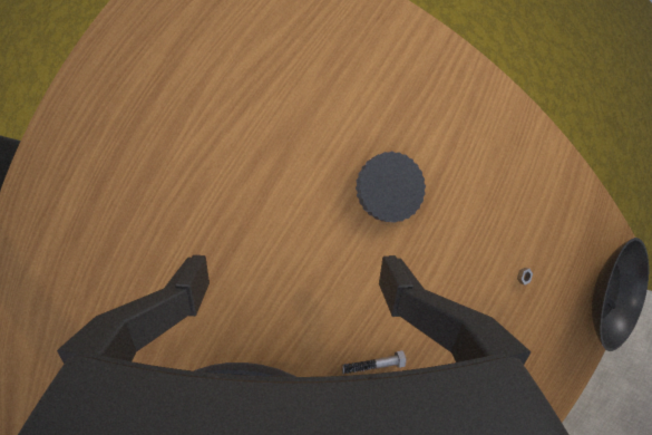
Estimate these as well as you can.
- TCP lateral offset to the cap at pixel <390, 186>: 6cm right
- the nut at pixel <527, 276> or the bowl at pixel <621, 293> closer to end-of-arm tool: the nut
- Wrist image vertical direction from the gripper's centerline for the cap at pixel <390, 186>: up
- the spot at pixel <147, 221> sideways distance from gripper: 10cm left
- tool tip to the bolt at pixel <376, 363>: 13cm
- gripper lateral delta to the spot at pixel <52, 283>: 20cm left
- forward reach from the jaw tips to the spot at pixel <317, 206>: 9cm
